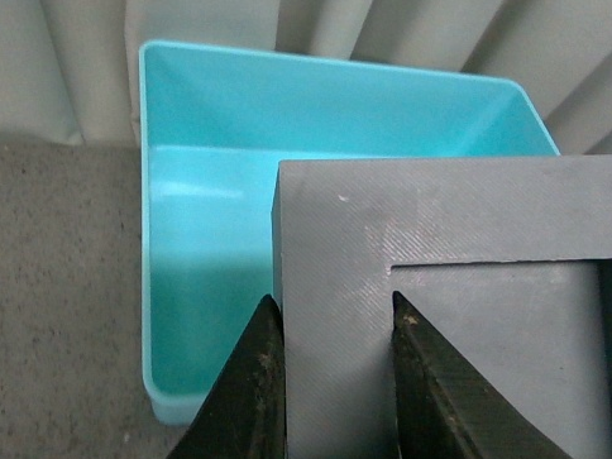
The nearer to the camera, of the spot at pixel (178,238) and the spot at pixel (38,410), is the spot at pixel (38,410).
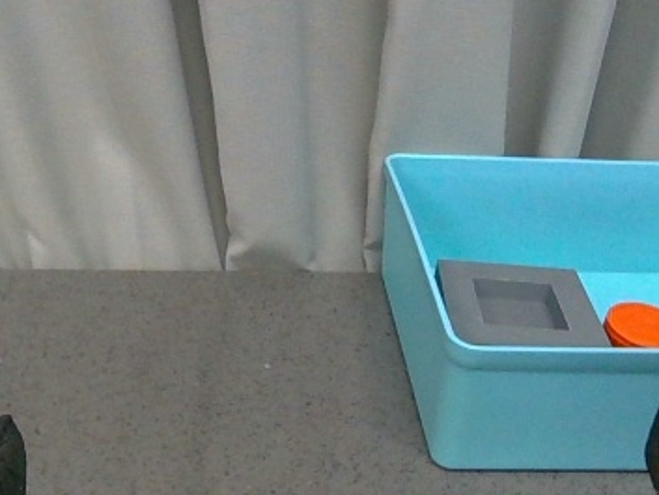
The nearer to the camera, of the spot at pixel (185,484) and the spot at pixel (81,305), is the spot at pixel (185,484).
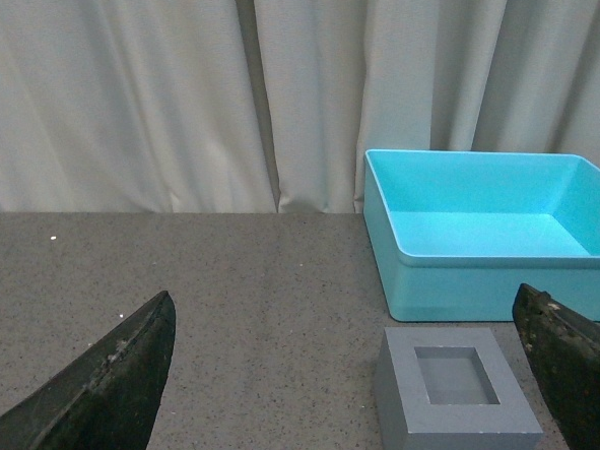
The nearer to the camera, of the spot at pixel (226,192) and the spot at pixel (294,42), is the spot at pixel (294,42).
